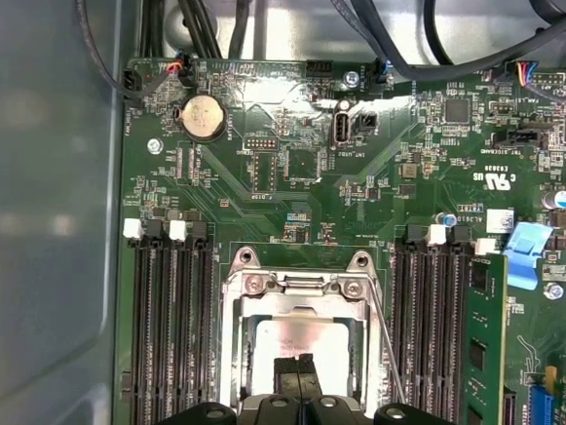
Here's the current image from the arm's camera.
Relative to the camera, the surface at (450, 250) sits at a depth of 17.7cm.
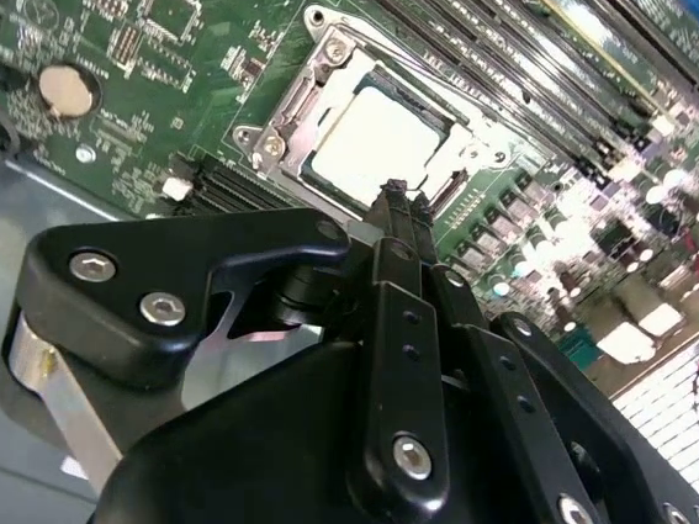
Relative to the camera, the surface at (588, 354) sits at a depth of 25.5cm.
